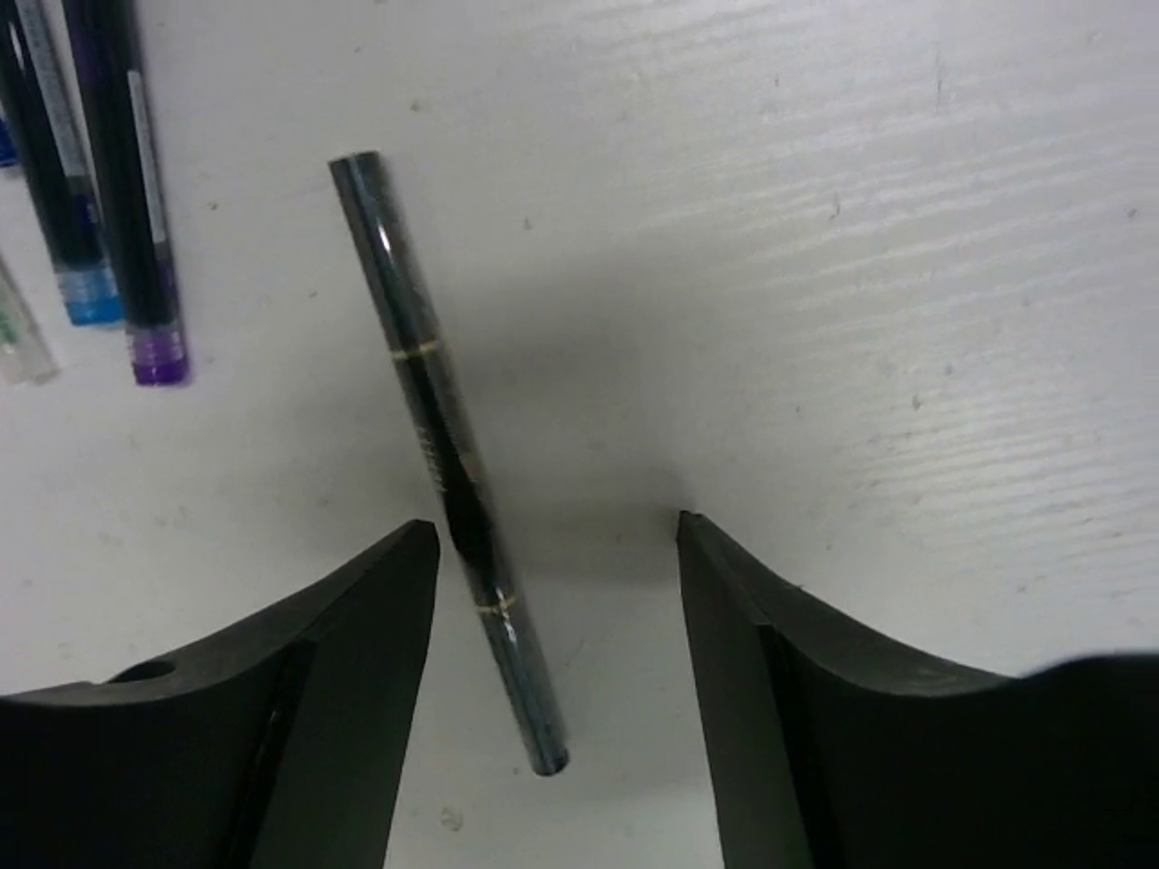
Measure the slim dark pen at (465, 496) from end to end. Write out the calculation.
Actual span: about 14.4 cm
Opposite edges: (353, 156), (556, 771)
Span in pixels = sqrt((556 - 353)^2 + (771 - 156)^2) = 648 px
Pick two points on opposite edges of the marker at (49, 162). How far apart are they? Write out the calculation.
Actual span: about 1.1 cm
Opposite edges: (23, 170), (82, 154)
Span in pixels = sqrt((82 - 23)^2 + (170 - 154)^2) = 61 px
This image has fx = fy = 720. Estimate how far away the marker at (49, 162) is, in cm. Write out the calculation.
Distance = focal length * actual span / span in pixels = 720 * 1.1 / 61 = 13.0 cm
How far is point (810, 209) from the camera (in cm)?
12.7
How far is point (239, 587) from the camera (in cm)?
17.0
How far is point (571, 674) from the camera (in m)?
0.168
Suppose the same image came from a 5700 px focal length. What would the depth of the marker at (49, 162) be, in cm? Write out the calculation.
Distance = focal length * actual span / span in pixels = 5700 * 1.1 / 61 = 102.8 cm
